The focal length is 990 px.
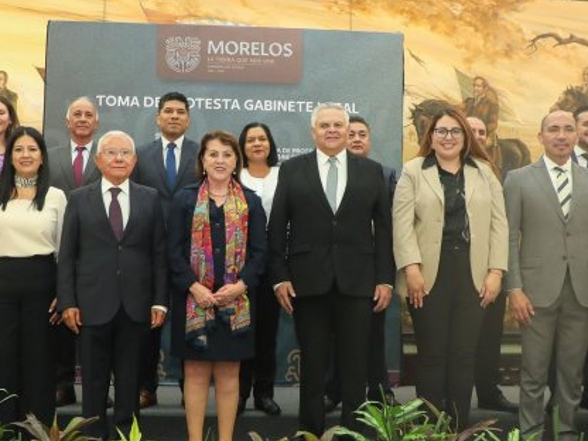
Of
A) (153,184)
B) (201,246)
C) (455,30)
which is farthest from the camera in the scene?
(455,30)

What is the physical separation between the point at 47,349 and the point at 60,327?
0.59m

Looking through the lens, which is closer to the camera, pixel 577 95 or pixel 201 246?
pixel 201 246

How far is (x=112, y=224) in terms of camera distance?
3.96m

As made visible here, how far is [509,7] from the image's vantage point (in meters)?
7.87

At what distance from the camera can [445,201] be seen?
4.21 m

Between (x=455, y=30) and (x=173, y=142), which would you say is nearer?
(x=173, y=142)

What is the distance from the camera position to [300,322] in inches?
160

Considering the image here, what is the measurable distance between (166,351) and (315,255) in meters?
1.51

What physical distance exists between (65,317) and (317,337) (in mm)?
1019

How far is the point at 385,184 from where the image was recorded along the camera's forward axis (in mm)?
4201

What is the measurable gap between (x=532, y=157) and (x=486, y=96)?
0.58 metres

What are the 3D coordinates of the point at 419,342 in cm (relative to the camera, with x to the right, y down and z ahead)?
(52, 51, 416)

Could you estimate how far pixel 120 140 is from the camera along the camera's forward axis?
13.2ft

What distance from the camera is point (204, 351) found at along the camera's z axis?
3851 mm

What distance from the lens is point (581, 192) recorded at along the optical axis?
4.38 metres

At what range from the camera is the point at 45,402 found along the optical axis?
3880mm

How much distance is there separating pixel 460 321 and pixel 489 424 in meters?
0.93

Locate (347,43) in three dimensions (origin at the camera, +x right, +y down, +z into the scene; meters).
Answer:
(0.28, -0.95, 5.40)

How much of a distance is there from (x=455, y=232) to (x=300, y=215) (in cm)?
66

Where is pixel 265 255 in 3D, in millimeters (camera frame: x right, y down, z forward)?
(-118, 140, 4005)

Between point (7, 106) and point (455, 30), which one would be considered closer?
point (7, 106)

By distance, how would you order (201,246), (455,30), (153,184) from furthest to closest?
(455,30), (153,184), (201,246)
